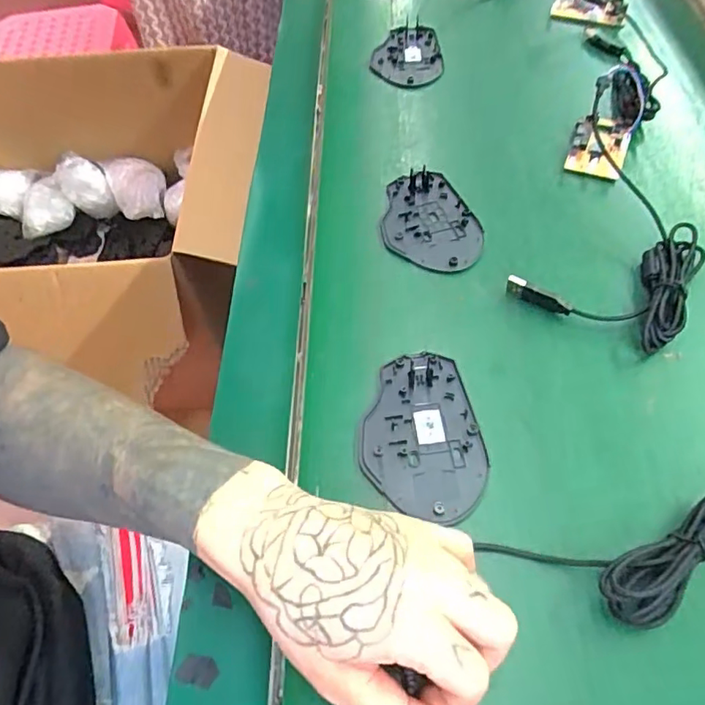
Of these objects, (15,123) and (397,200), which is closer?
(397,200)

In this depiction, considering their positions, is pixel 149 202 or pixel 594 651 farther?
pixel 149 202

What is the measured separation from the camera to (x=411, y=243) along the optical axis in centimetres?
43.3

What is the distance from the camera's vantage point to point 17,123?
0.924 metres

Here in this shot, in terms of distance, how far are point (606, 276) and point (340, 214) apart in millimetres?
220

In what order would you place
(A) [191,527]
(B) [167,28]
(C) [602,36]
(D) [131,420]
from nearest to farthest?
(A) [191,527]
(D) [131,420]
(C) [602,36]
(B) [167,28]

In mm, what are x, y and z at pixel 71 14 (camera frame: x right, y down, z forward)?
(-691, -832, 1363)

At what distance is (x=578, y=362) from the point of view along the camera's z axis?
0.367m

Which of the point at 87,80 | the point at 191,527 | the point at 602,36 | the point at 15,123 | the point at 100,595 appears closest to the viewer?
the point at 191,527

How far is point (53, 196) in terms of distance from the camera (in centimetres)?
91.2

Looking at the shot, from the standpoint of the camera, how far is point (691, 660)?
273 millimetres

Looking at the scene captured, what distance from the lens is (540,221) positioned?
1.472 ft

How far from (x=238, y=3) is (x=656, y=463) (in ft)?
3.663

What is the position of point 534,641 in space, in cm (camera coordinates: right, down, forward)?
(9.1, 14.5, 27.8)

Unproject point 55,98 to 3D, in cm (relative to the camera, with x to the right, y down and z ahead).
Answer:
(-46.5, -39.7, 86.6)

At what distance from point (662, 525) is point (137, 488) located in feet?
0.905

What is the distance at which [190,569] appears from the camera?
298 mm

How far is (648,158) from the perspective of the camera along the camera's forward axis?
1.613 feet

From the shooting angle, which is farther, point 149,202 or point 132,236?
point 132,236

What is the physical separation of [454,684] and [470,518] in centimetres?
9.6

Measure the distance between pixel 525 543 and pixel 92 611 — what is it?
0.326 m

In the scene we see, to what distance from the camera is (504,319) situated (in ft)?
1.276

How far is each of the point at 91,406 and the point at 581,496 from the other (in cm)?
27.8
